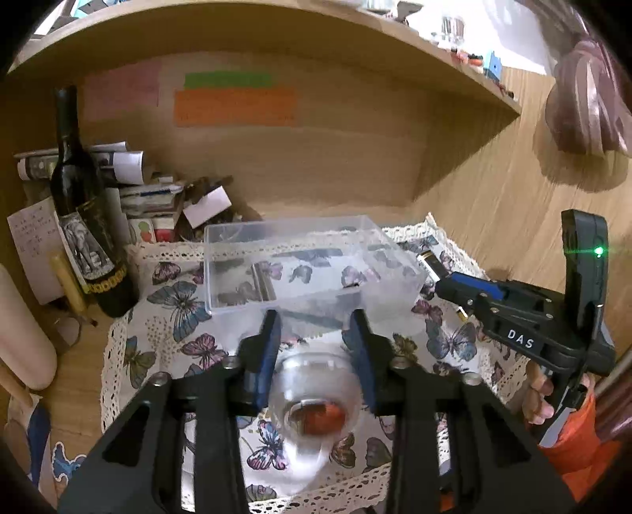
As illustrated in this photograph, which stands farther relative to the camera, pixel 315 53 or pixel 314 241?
pixel 314 241

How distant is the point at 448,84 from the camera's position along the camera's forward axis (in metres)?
0.28

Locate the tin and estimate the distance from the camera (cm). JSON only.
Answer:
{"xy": [431, 263], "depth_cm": 21.1}

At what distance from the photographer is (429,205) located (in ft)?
1.68

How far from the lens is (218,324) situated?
209 millimetres

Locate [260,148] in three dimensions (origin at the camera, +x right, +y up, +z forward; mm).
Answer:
(-95, 183, 383)

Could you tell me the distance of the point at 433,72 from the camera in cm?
23.6

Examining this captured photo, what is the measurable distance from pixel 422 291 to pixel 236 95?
1.453 ft

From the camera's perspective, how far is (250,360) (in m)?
0.08

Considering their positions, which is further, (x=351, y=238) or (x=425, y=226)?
(x=425, y=226)

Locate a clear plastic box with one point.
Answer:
(221,269)

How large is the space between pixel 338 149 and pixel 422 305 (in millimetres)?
317

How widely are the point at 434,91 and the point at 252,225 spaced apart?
46.9cm

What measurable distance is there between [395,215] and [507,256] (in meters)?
0.30

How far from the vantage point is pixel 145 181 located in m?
0.28

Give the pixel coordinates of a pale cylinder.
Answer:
(20, 332)

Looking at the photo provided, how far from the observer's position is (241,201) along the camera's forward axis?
42.6 cm

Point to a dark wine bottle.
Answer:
(84, 213)

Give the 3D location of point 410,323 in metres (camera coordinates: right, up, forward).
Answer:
(0.134, -0.096, 0.314)

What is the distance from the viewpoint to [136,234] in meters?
0.27

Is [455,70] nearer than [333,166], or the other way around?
[455,70]

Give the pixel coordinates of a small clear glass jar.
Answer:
[316,399]

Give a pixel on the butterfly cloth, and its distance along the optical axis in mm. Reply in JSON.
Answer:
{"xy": [166, 316], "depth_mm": 254}
